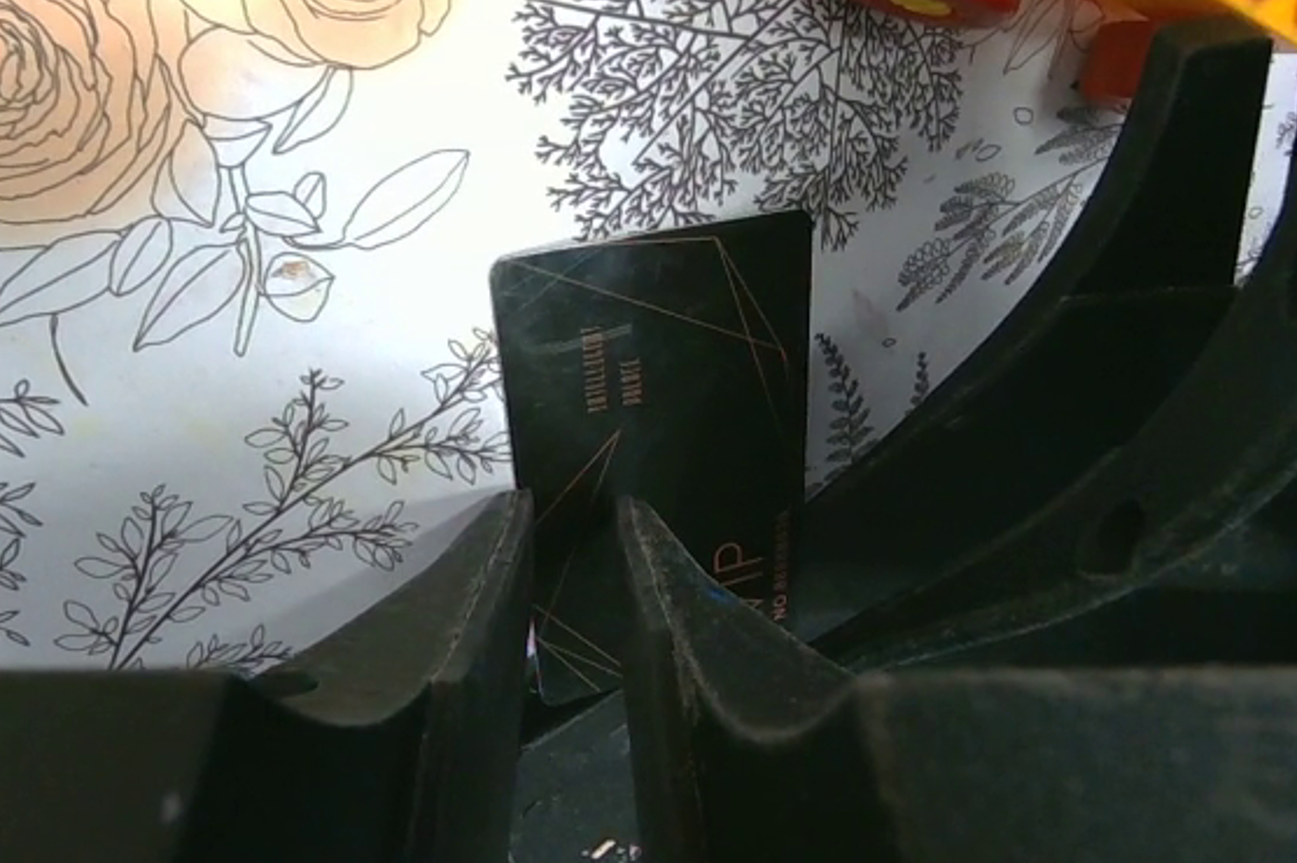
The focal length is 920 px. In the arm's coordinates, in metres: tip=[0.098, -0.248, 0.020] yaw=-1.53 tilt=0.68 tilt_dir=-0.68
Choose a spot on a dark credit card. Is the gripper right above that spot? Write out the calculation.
Dark credit card: pixel (654, 351)
Going straight down, the gripper lands at: (554, 503)
Error right in the picture ≈ 0.018 m
Error up in the picture ≈ 0.024 m
Picture right, in the arm's axes = (cos(yaw), sin(yaw)) = (cos(-1.53), sin(-1.53)) = (0.041, -0.999)
Picture up, in the arm's axes = (-sin(yaw), cos(yaw)) = (0.999, 0.041)
Move = error right * picture right + error up * picture up = 0.018 * (0.041, -0.999) + 0.024 * (0.999, 0.041) = (0.025, -0.017) m
Target = tip + move = (0.098, -0.248) + (0.025, -0.017) = (0.123, -0.265) m
Length of the move = sqrt(0.025^2 + (-0.017)^2) = 0.030 m
Lined up (within 0.02 m)? 0.030 >= 0.02, so no
